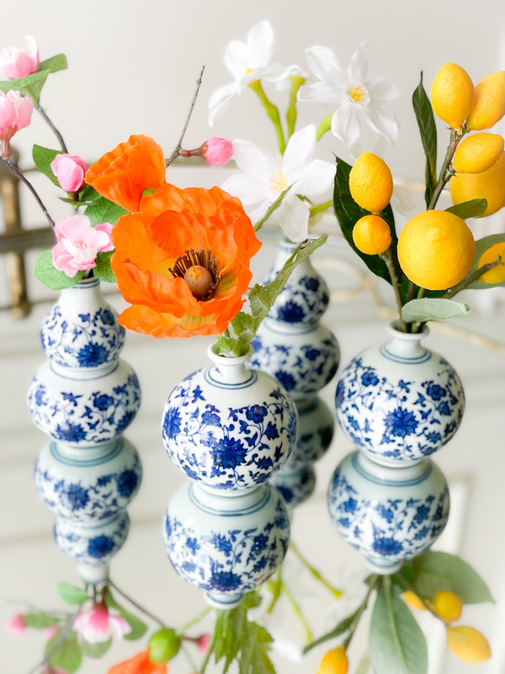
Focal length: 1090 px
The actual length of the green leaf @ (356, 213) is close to 9.0 cm.
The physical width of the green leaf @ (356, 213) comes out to 3.5 cm.
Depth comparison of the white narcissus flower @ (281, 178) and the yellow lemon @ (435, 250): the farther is the white narcissus flower.
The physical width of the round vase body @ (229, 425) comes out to 8.5 cm.
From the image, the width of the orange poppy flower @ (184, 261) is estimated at 9.1 cm.
